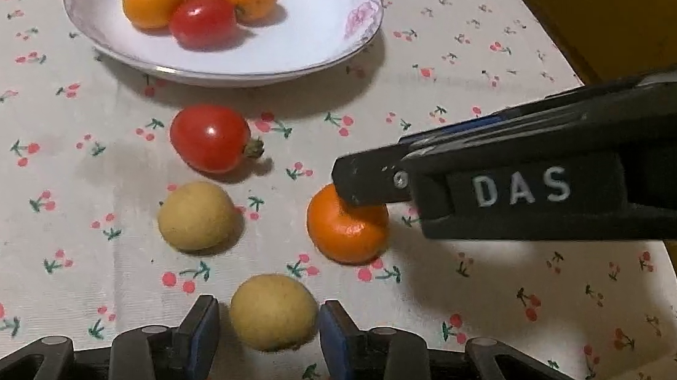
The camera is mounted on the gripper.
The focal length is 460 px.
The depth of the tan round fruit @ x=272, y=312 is 0.148 meters.
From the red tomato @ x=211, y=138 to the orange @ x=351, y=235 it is 0.071 meters.
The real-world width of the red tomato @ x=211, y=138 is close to 0.032 meters.
